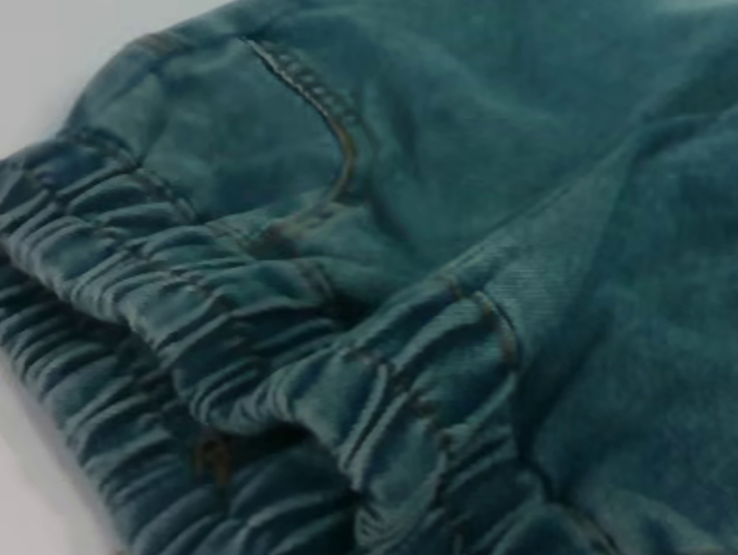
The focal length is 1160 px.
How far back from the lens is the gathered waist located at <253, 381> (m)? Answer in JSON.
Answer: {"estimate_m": 0.240}
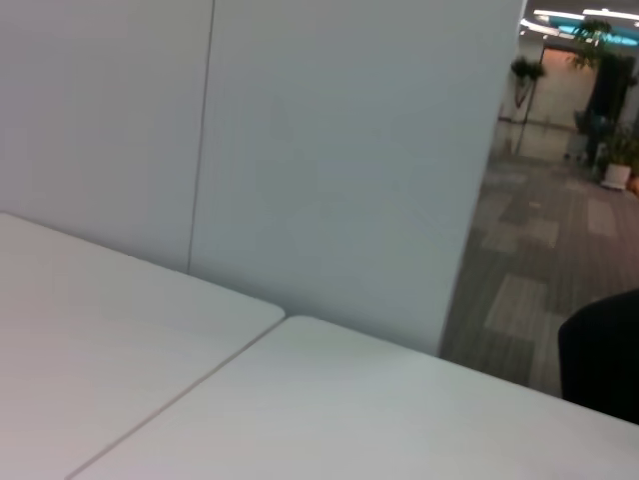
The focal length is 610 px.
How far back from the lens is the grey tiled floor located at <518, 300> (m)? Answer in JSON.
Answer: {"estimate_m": 2.899}
